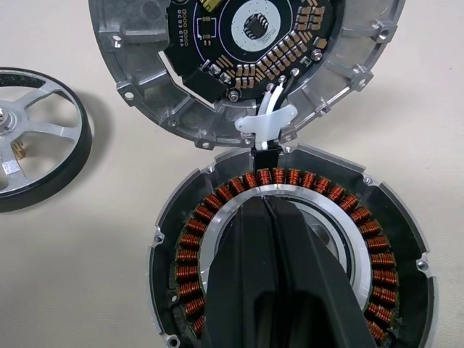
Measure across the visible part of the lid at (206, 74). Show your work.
Physical size ≈ 8.9 cm
Edge pixels: (112, 74), (372, 74)
Apparent size = 372 - 112 = 260 px
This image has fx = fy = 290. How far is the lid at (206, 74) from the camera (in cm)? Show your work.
Depth = focal length · physical size / apparent size = 290 · 8.9 / 260 = 9.9 cm
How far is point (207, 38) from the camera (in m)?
0.09
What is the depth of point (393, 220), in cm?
10.3
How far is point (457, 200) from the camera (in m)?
0.13
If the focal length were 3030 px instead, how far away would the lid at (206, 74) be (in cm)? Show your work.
Depth = focal length · physical size / apparent size = 3030 · 8.9 / 260 = 103.7 cm
